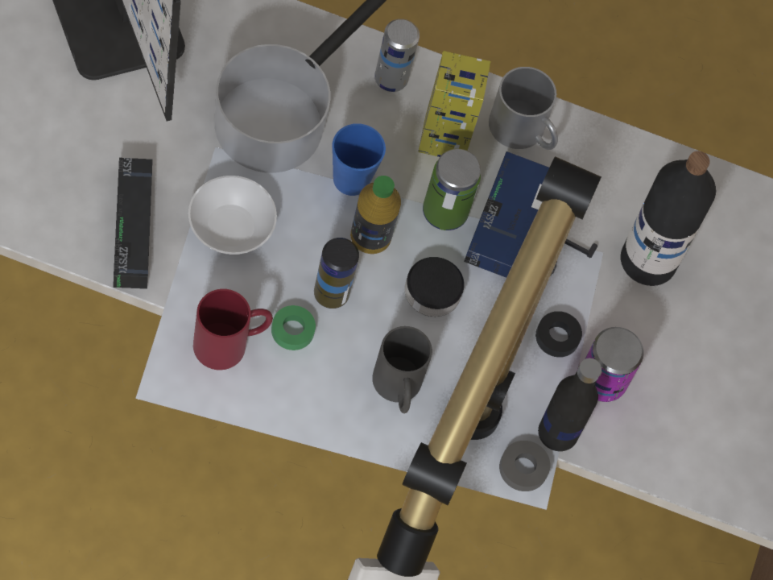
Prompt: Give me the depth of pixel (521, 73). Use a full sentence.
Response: The range from the camera to pixel (521, 73) is 11.4 feet.

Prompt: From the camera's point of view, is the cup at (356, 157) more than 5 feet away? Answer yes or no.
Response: yes

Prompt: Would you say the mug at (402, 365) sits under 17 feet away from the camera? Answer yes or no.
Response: yes

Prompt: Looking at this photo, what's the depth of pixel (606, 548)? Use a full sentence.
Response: Pixel (606, 548) appears at a camera distance of 12.9 feet.

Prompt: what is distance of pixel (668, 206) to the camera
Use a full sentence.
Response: The z-distance from the camera to pixel (668, 206) is 10.6 feet.

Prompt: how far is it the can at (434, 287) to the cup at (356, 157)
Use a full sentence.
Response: From the can at (434, 287) to the cup at (356, 157) it is 0.8 feet.

